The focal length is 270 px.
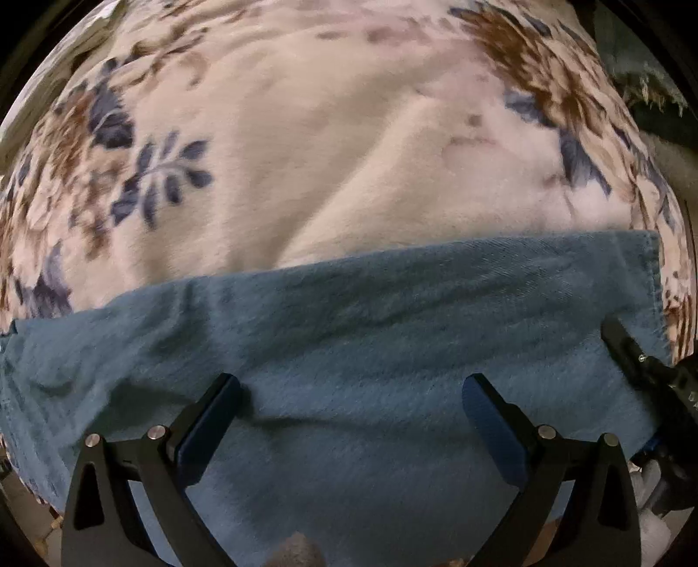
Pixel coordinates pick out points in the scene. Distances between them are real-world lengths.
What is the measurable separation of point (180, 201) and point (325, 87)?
0.138m

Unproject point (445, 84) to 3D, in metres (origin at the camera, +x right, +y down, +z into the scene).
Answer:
(0.079, -0.184, 0.156)

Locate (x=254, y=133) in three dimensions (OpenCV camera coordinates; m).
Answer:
(-0.069, -0.121, 0.153)

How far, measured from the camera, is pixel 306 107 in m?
0.154

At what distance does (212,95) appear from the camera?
147mm

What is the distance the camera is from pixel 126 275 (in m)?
0.145

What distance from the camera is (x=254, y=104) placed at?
15.2 centimetres

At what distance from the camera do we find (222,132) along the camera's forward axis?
15.1 cm

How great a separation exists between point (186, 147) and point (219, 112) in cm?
3.8

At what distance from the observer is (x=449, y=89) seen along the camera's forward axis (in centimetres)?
15.7

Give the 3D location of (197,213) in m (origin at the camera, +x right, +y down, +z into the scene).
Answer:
(-0.104, -0.061, 0.151)

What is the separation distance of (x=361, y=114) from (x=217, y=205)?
12.0 centimetres

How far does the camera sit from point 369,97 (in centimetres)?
15.7

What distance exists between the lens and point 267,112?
0.153 meters

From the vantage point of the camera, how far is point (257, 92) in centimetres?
15.1
